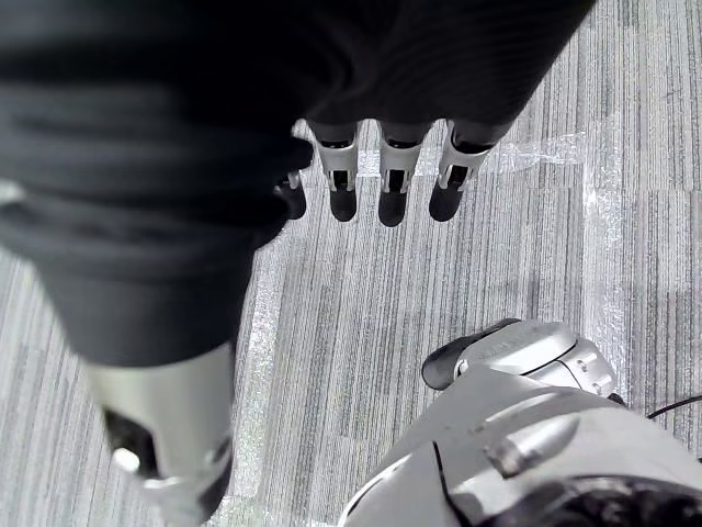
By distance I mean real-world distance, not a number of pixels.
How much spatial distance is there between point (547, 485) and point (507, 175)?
547 mm

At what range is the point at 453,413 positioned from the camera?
0.159 meters

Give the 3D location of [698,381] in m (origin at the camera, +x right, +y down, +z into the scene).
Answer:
(0.501, 0.148, 0.454)

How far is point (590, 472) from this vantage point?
98 millimetres

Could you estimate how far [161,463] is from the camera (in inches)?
2.76

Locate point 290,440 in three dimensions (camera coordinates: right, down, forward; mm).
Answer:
(-89, 281, 567)

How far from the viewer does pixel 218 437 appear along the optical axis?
7.7 centimetres

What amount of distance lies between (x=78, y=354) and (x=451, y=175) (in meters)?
0.144

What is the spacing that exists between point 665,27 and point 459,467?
79.2 centimetres

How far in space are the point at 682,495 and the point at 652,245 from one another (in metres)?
0.555

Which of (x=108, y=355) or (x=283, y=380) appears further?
(x=283, y=380)

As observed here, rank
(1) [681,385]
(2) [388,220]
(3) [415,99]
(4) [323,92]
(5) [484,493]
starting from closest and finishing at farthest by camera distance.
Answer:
(4) [323,92] < (3) [415,99] < (5) [484,493] < (2) [388,220] < (1) [681,385]

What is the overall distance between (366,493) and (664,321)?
568 millimetres

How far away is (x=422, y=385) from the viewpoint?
0.529m

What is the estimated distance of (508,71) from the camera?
7.4 cm

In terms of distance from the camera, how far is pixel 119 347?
0.060 meters

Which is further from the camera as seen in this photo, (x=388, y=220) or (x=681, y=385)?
(x=681, y=385)

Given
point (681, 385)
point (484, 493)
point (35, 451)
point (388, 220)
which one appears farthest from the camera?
point (35, 451)

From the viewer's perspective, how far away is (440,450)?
0.447ft

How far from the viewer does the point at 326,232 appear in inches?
23.57

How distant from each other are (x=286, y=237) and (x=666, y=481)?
57.3 centimetres

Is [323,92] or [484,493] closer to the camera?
[323,92]

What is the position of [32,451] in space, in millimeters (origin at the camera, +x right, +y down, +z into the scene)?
(-665, 376, 697)
